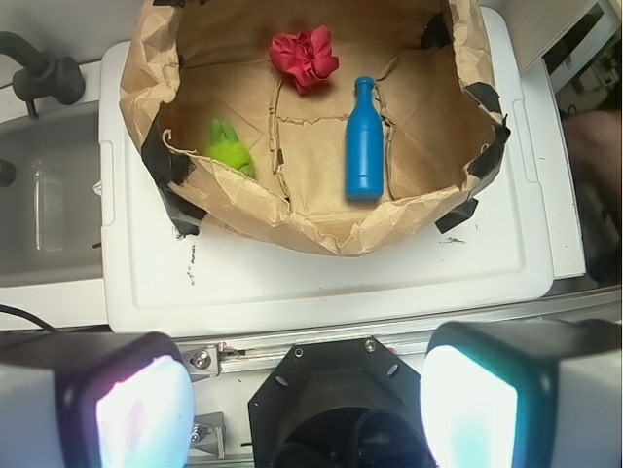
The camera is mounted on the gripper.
The range from the camera to the blue bottle at pixel column 365, row 147 is 271 mm.
The range from the camera to the white tray at pixel column 321, row 279 is 290 mm.
The range from the camera to point column 561, row 145 is 293 mm.
The range from the camera to point column 446, row 185 is 282 mm.
The range from the camera to point column 511, row 98 is 295 mm.
